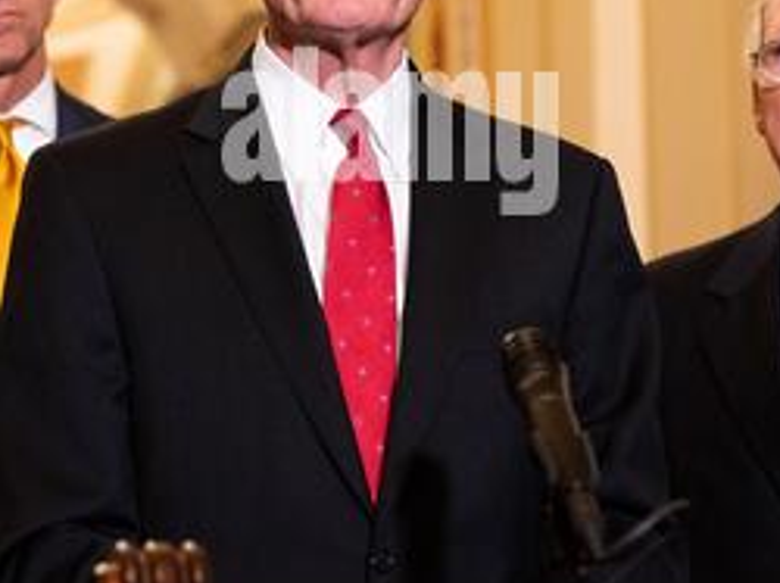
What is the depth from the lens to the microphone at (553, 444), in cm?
218.0
